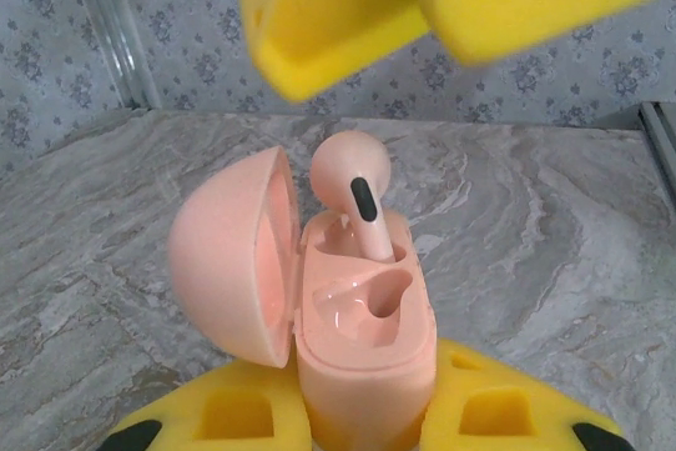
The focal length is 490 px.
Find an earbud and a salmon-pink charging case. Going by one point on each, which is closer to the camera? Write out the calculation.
Earbud: pixel (349, 169), depth ≈ 8.5 cm
Salmon-pink charging case: pixel (256, 286), depth ≈ 5.9 cm
Depths: 5.9 < 8.5
Closer to the camera: salmon-pink charging case
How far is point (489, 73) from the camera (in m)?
0.628
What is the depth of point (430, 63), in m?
0.642
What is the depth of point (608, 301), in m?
0.341
